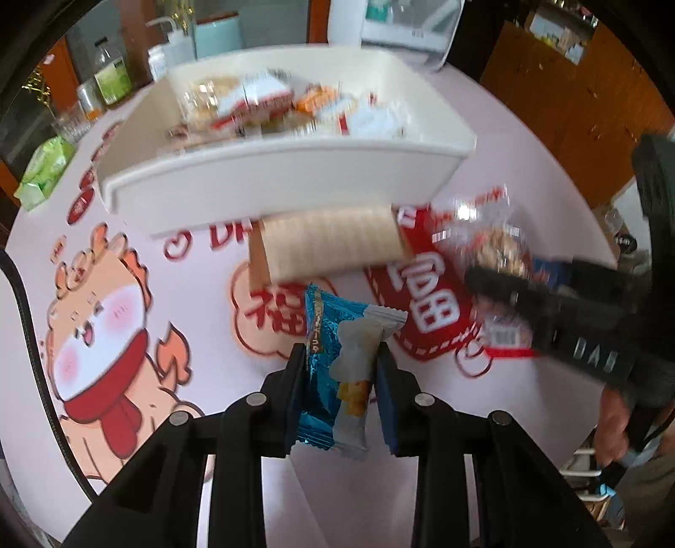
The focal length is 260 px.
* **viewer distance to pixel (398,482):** 14.0 cm
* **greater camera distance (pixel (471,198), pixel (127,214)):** pixel (471,198)
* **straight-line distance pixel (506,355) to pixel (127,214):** 33.6 cm
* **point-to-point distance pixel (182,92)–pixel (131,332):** 31.3 cm
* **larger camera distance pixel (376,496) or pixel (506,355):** pixel (506,355)
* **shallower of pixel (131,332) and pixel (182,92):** pixel (131,332)
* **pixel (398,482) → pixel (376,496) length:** 1.8 cm
